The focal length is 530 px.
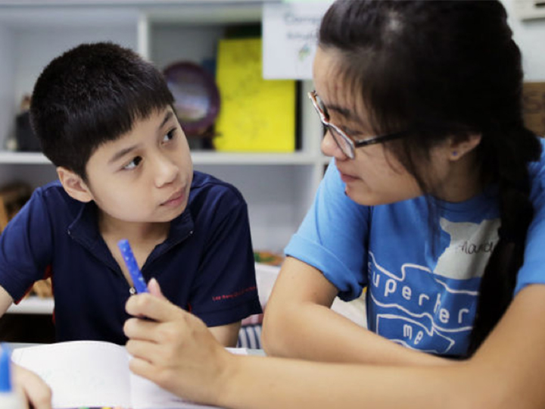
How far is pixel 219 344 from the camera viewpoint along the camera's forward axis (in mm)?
608

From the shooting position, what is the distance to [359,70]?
0.63 meters

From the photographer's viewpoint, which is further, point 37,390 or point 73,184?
point 73,184

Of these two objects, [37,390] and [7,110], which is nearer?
[37,390]

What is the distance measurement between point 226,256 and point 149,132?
273 millimetres

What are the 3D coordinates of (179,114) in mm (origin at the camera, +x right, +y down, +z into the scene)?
(-315, -304, 1786)

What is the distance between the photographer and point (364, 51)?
0.63 meters

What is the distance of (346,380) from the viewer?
1.84 ft

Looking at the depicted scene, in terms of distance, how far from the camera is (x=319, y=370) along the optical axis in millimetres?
575

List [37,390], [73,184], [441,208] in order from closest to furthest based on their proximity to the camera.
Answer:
1. [37,390]
2. [441,208]
3. [73,184]

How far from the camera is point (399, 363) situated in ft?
2.00

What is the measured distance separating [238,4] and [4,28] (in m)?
0.87

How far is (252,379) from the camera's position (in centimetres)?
58

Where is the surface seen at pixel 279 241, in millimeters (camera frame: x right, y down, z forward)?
(28, 145, 2031)

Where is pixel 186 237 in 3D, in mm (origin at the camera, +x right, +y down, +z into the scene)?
(-158, 61, 971)

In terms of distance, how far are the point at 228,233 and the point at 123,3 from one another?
36.8 inches

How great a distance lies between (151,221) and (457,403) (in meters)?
0.62

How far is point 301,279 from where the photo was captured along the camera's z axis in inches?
30.0

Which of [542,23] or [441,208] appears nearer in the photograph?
[441,208]

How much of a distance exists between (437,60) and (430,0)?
72 mm

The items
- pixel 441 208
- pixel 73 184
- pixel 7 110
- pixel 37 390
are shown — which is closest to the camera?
pixel 37 390

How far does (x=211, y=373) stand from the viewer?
576mm

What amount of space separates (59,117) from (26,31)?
1.25m
